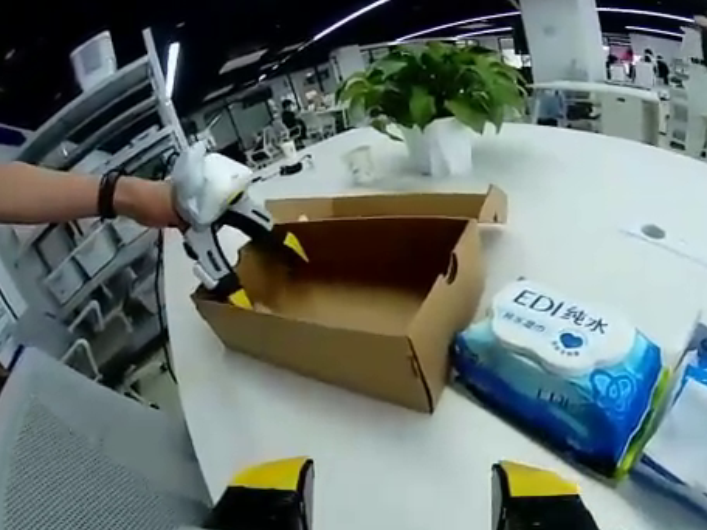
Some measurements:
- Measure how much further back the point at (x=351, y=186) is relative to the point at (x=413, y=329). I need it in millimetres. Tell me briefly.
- by 602 mm
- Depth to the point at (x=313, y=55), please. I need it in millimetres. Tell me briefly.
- Maybe 5255 mm.
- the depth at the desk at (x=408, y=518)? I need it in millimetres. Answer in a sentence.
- The desk at (x=408, y=518) sits about 166 mm away.
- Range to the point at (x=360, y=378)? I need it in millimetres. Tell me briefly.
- Approximately 252 mm.
